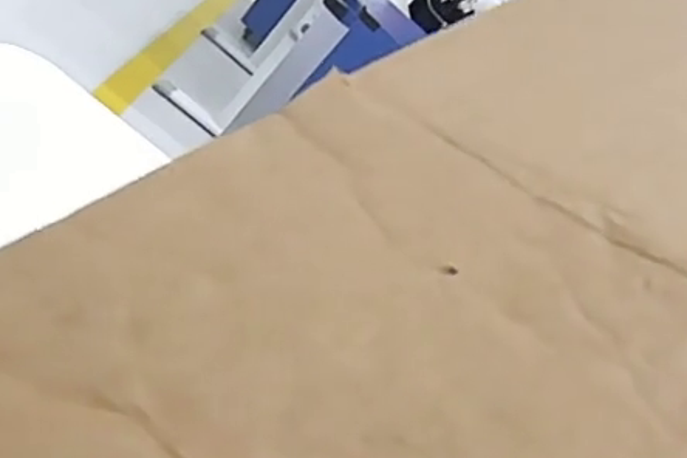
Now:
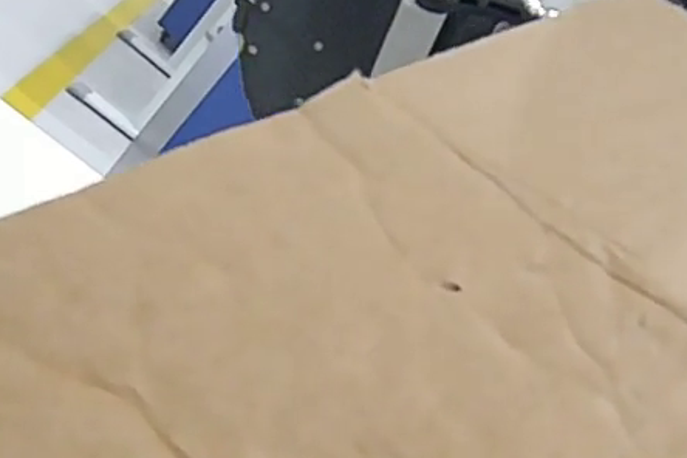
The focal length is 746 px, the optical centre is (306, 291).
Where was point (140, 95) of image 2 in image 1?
[223, 92]
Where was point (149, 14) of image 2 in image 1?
[232, 12]
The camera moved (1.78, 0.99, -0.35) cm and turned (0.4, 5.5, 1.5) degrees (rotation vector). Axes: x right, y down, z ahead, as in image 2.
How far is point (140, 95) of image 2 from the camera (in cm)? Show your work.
In image 1: (223, 92)
Lens distortion: small
Without the rotation = (223, 92) rotated by (-0.4, -5.5, -1.5) degrees = (144, 98)
Parallax in x = 144 - 140 = 4 px, too small to triangulate
Depth: about 268.9 cm
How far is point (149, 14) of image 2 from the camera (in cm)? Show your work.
In image 1: (232, 12)
Lens distortion: small
Without the rotation = (232, 12) rotated by (-0.4, -5.5, -1.5) degrees = (152, 17)
Parallax in x = 152 - 149 = 3 px, too small to triangulate
Depth: about 328.4 cm
